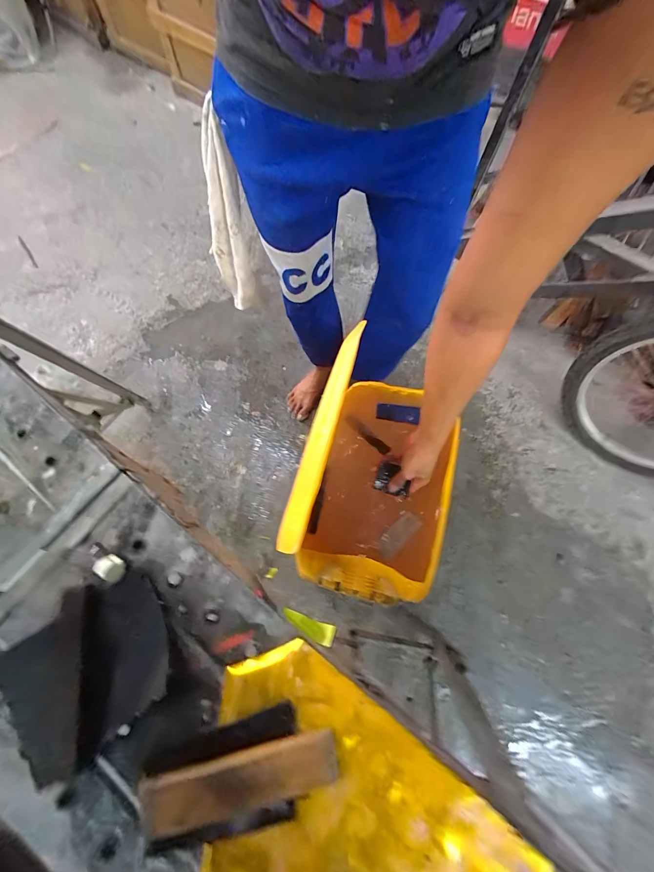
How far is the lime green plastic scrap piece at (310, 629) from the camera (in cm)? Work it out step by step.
Edge pixels: (283, 612), (336, 632)
Physical span ≈ 5.4 cm
Span in pixels = √((336 − 283)² + (632 − 612)²) = 57 px
Focal length ≈ 340 px
Depth = focal length × physical span / span in pixels = 340 × 5.4 / 57 = 32.2 cm
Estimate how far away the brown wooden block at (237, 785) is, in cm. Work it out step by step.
Edge pixels: (140, 814), (336, 755)
Physical span ≈ 16.2 cm
Span in pixels = √((336 − 140)² + (814 − 755)²) = 205 px
Depth = focal length × physical span / span in pixels = 340 × 16.2 / 205 = 26.9 cm
